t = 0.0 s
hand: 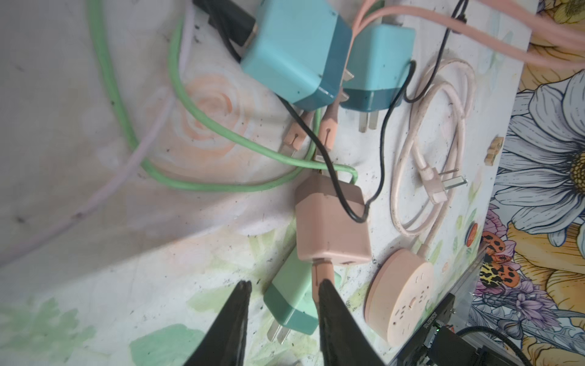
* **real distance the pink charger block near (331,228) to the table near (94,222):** 11cm
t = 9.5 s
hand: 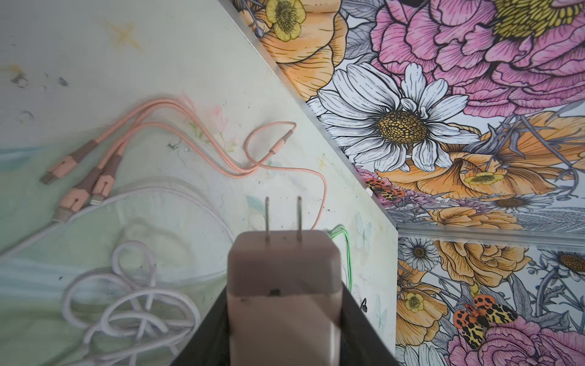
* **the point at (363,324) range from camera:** 7cm
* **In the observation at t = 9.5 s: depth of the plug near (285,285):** 7cm
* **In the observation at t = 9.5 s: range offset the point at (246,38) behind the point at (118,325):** 13cm
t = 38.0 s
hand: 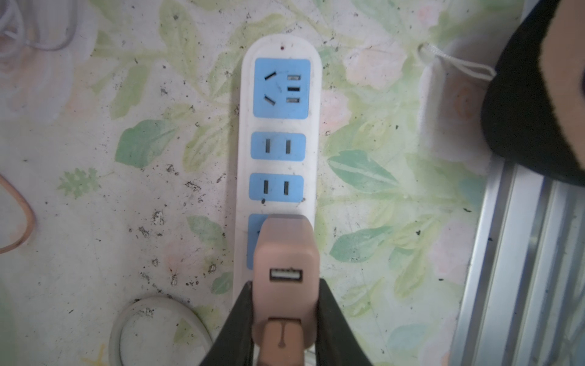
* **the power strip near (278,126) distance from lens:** 13cm
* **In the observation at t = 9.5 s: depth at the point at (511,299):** 61cm
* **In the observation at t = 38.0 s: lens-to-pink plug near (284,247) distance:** 8cm
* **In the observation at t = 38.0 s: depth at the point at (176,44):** 16cm
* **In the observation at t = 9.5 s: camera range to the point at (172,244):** 19cm
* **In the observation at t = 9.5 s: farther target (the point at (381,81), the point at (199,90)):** the point at (381,81)
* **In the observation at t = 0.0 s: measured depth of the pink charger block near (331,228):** 11cm
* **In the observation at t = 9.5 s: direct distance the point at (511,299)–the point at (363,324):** 88cm
